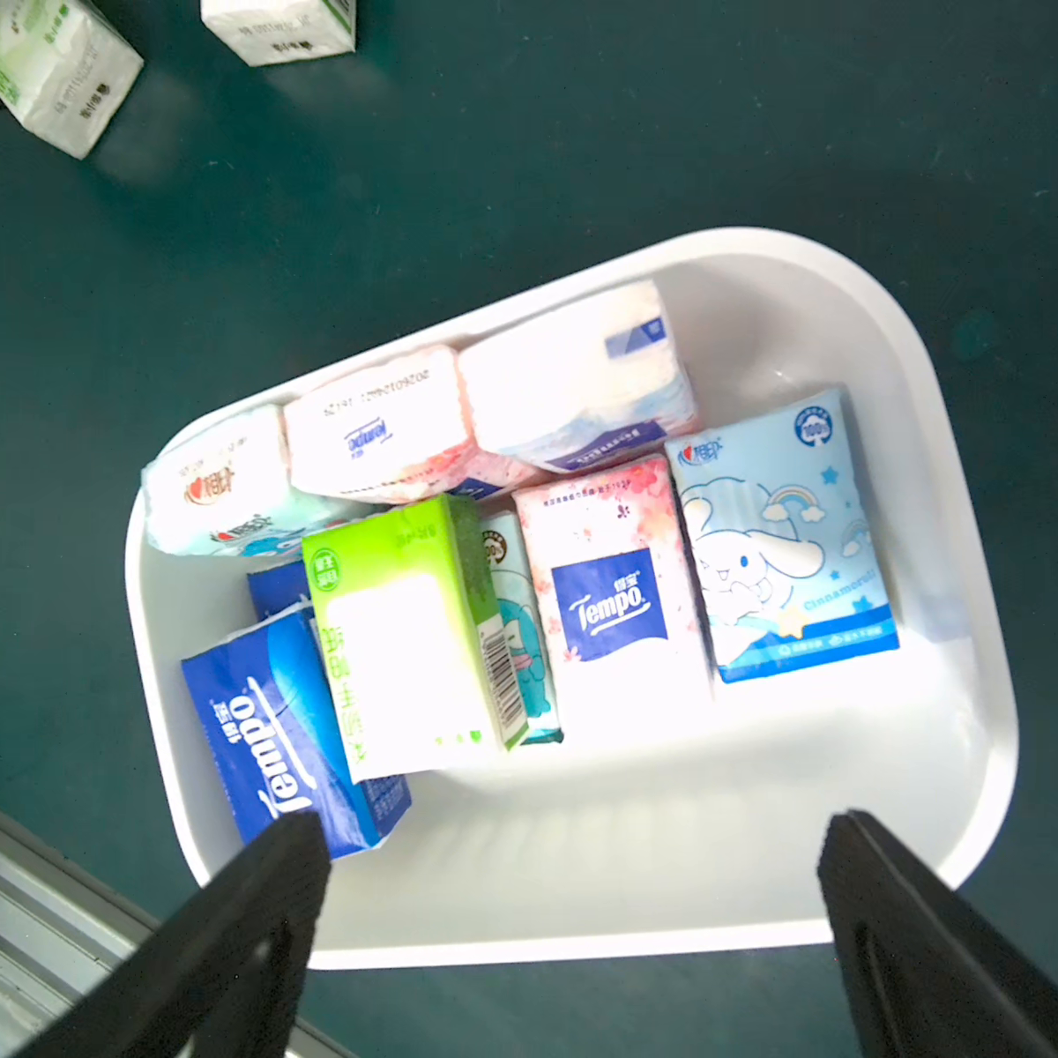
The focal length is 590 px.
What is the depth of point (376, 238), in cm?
24.6
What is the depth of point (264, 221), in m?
0.260
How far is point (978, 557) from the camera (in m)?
0.135
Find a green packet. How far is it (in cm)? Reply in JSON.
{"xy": [421, 674], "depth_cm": 17.6}
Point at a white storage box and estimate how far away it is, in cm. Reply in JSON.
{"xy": [622, 843], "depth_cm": 20.1}
